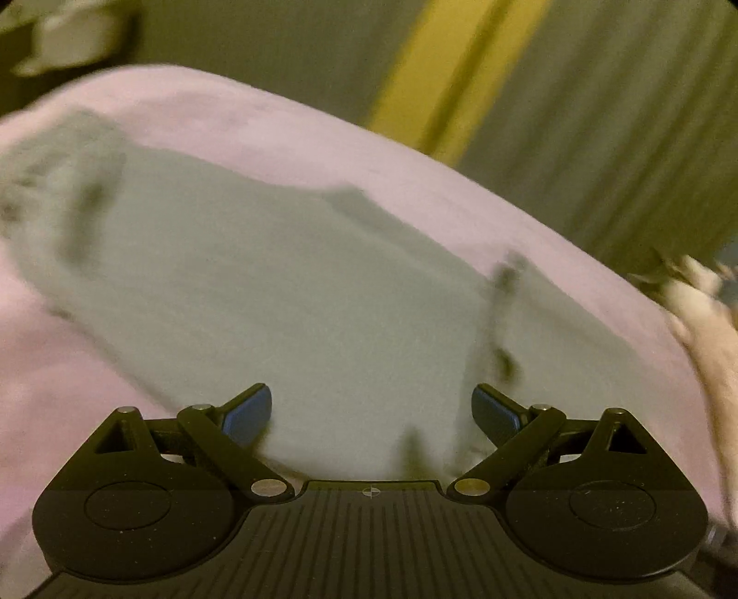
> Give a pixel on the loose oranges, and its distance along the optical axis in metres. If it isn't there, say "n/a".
n/a
> Can you see a yellow strip?
Yes
> From the camera, how far is pixel [485, 19] in metres?
0.803 m
> Compute the norm of the vector from pixel [342, 88] to pixel [576, 218]. Use metres.
1.053 m
